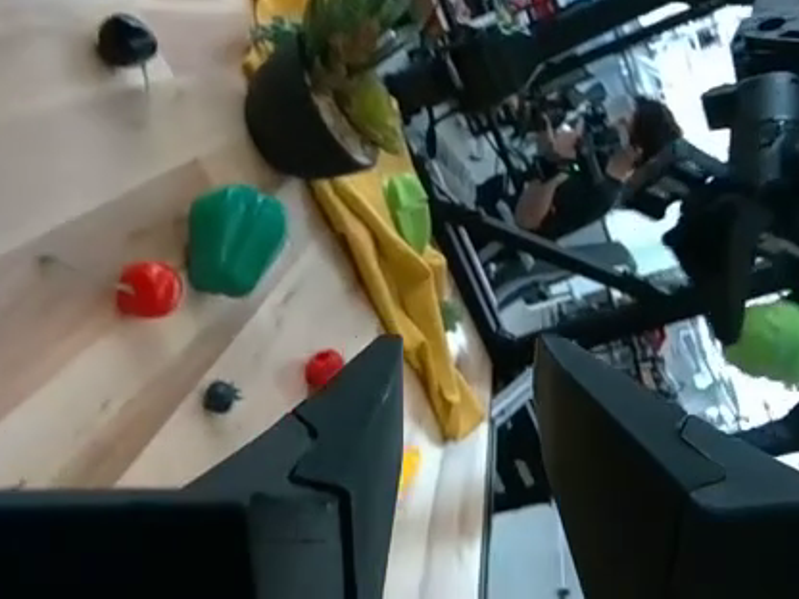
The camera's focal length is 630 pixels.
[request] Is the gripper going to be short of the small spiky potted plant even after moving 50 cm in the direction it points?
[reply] No
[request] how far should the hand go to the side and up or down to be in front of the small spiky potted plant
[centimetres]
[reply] Centering the claw on the small spiky potted plant means moving it 7.2 cm left and 0.6 cm up.
